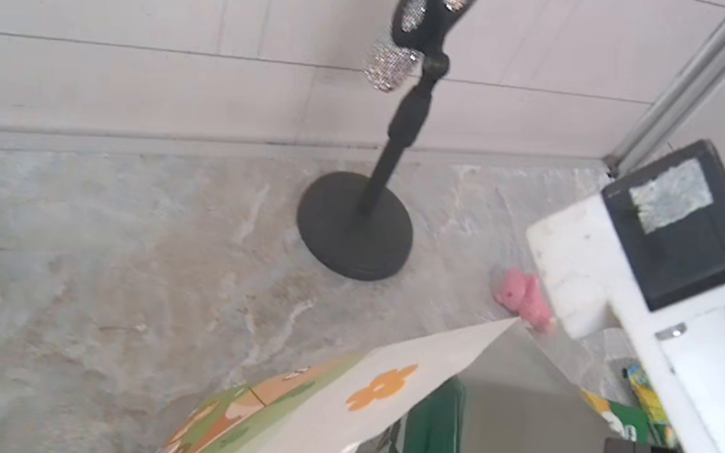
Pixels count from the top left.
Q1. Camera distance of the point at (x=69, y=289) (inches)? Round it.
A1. 18

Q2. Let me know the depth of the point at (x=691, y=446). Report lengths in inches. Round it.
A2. 6

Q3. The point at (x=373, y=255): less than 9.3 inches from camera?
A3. Nope.

